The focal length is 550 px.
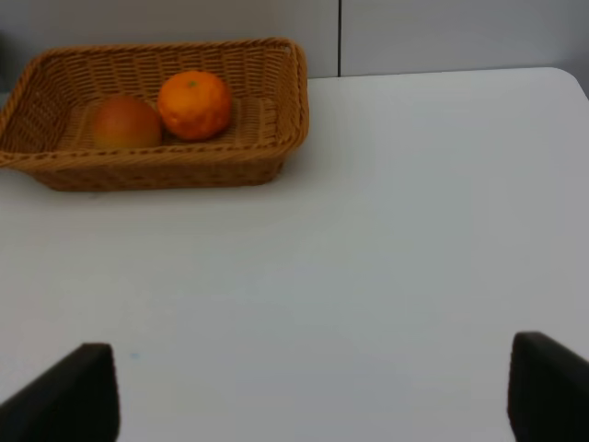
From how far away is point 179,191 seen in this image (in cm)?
55.8

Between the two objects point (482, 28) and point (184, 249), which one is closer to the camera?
point (184, 249)

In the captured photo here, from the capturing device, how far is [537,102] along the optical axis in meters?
0.617

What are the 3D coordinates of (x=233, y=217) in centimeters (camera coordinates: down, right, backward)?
(-0.7, -5.7, -52.8)

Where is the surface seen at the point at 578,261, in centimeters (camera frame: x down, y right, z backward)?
(3.0, 23.8, -46.7)

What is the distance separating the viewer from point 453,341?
0.424 metres

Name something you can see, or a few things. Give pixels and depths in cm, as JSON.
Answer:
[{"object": "tan basket", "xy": [277, 102], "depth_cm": 62.6}]

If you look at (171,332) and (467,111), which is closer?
(171,332)

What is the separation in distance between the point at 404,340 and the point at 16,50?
0.540 metres

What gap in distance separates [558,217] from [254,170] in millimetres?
279

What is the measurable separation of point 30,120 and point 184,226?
0.204 m

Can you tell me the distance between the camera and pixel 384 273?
473 millimetres

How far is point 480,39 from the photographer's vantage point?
634 millimetres

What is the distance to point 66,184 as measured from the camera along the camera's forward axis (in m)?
0.542

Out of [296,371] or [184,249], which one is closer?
[296,371]

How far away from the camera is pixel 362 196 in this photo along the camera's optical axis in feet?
1.760

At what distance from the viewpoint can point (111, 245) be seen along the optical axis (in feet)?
1.685

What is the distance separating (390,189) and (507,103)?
190 mm
